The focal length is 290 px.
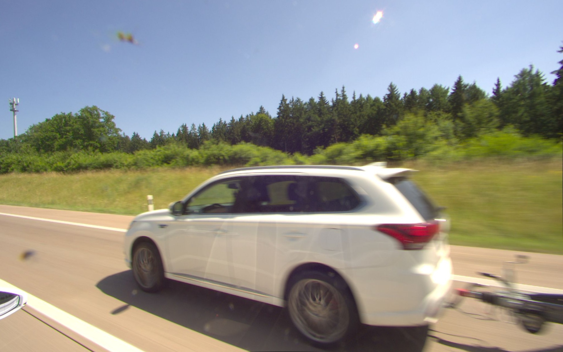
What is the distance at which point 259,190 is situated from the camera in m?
3.17

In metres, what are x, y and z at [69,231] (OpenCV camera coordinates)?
(-6.97, 1.56, 9.45)

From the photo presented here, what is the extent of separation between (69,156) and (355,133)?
205ft

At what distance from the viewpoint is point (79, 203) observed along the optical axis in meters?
22.2

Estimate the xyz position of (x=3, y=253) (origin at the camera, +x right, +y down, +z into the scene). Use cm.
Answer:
(-612, 153, 633)

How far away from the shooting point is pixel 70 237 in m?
8.34

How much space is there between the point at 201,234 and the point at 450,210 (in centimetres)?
259

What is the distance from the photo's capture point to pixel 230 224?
3.23 metres

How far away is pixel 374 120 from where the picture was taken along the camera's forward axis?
77466 mm

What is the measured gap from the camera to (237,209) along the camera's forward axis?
3.04m

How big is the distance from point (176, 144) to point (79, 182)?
411 inches

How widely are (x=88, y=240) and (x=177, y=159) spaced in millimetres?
22715

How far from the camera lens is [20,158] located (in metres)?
57.8

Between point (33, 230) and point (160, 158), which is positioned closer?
point (33, 230)

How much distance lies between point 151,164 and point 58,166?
25041mm

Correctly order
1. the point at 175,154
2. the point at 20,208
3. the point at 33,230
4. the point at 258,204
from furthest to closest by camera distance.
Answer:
the point at 175,154 > the point at 20,208 > the point at 33,230 > the point at 258,204

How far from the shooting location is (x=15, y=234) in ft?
29.2

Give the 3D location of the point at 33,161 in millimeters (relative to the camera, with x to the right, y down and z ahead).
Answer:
(-45848, -3537, 53213)

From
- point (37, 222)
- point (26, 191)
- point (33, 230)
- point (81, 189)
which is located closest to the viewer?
point (33, 230)

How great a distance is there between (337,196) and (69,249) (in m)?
6.91

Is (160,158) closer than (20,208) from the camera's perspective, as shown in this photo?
No

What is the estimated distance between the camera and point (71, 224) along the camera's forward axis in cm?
1096

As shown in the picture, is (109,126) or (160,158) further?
(109,126)
